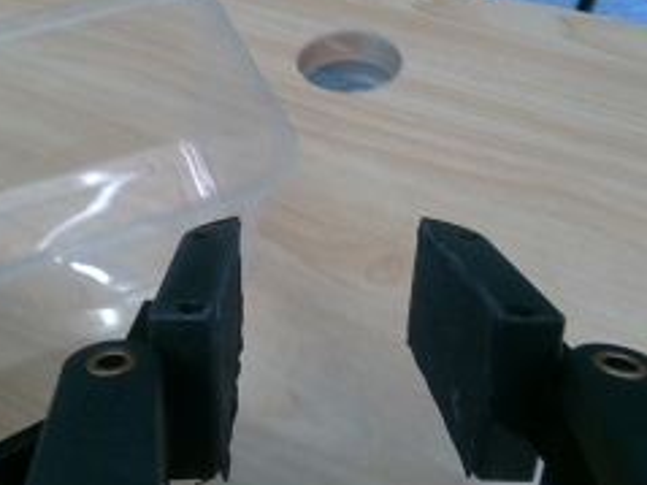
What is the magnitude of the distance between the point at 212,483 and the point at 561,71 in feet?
0.761

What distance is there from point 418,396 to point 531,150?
12.0 centimetres

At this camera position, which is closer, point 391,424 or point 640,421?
point 640,421

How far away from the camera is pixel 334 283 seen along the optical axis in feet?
0.671

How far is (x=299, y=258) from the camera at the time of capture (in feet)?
0.693

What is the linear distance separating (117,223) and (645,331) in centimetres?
18.7

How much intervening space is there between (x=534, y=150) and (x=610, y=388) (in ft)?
0.629

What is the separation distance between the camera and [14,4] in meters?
0.325

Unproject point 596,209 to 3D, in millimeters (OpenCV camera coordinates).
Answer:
(100, -12, 226)

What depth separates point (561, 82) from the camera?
0.273 m

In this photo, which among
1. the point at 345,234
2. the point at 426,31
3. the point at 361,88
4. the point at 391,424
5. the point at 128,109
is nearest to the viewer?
the point at 391,424

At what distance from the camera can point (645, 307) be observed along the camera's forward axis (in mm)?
199

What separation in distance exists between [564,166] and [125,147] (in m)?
0.176

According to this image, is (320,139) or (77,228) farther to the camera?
(320,139)

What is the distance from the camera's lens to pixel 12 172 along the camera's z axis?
23.4 cm

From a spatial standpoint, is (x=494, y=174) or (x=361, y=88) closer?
(x=494, y=174)

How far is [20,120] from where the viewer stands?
0.235 meters

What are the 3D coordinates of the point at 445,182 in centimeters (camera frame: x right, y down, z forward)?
(4.7, -2.3, 23.5)

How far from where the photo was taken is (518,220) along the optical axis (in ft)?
0.729

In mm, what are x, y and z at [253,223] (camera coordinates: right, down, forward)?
(-26, -7, 216)

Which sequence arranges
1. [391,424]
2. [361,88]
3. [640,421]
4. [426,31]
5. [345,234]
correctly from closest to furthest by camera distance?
[640,421]
[391,424]
[345,234]
[361,88]
[426,31]

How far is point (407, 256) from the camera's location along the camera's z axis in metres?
0.212
